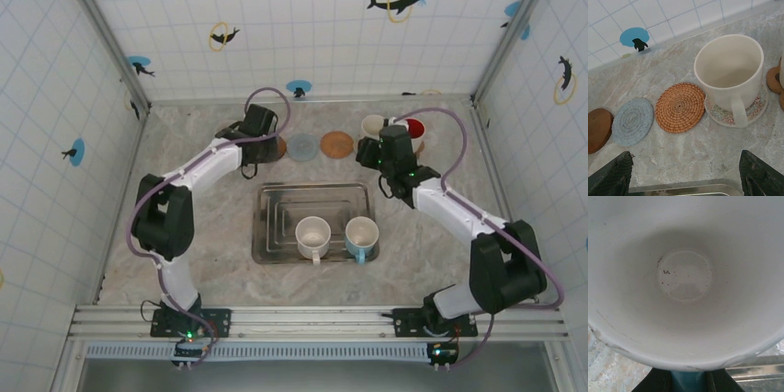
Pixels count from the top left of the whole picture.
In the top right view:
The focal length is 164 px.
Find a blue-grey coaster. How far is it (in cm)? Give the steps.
Position in the image: (633, 120)
Edges: (619, 144), (647, 99)
Size in the image = sqrt((647 - 619)**2 + (144 - 99)**2) = 53 px
Physical size ~ 10.9 cm
Distance from the camera = focal length * physical size / size in the image = 164 * 10.9 / 53 = 33.7 cm
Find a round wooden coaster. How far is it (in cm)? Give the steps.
Position in the image: (593, 130)
Edges: (590, 153), (598, 108)
Size in the image = sqrt((598 - 590)**2 + (153 - 108)**2) = 46 px
Physical size ~ 10.9 cm
Distance from the camera = focal length * physical size / size in the image = 164 * 10.9 / 46 = 38.9 cm
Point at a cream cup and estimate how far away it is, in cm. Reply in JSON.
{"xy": [730, 71], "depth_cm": 25.9}
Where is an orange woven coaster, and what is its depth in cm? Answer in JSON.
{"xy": [680, 107], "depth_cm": 31.7}
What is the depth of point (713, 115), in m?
0.278
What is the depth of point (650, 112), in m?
0.337
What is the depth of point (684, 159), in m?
0.271
